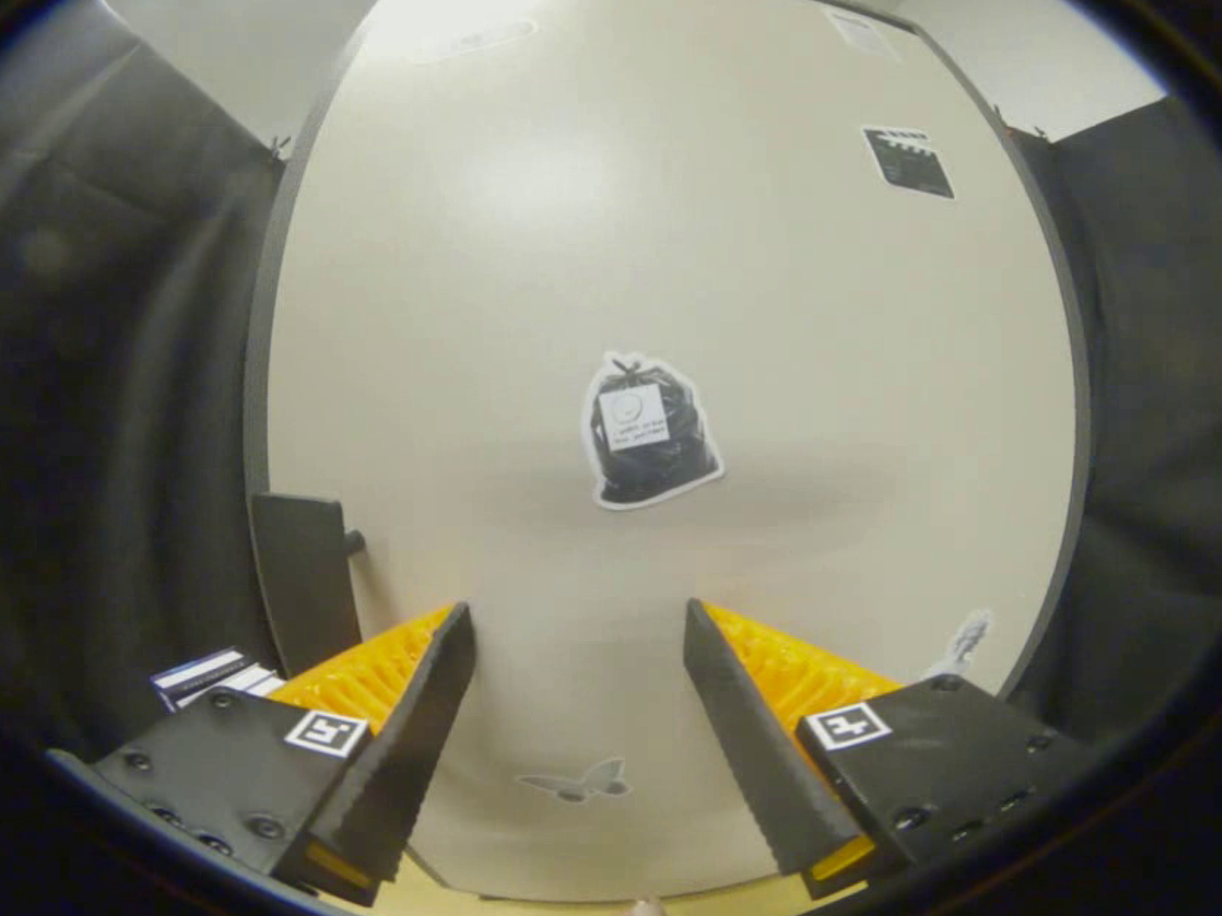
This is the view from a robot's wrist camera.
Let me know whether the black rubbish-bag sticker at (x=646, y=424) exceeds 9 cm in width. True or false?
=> false
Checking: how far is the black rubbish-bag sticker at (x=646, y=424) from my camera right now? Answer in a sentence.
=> The black rubbish-bag sticker at (x=646, y=424) appears at a camera distance of 15.6 cm.
